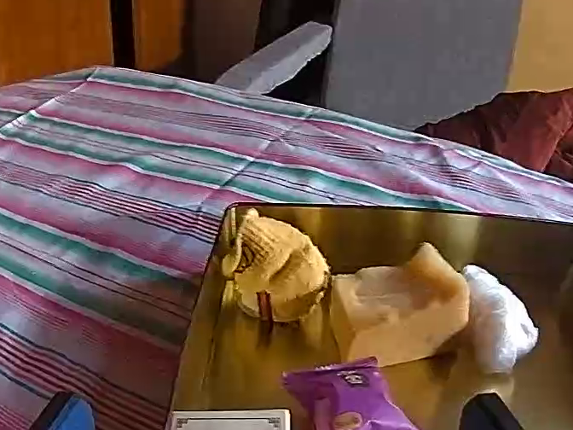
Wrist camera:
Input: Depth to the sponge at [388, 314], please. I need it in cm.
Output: Depth: 28.9 centimetres.
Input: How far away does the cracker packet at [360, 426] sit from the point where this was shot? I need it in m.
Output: Approximately 0.242 metres.
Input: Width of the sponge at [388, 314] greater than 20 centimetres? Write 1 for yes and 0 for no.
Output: 0
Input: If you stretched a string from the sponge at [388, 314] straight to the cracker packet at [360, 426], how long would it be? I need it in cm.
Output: Roughly 7.1 centimetres in a straight line.
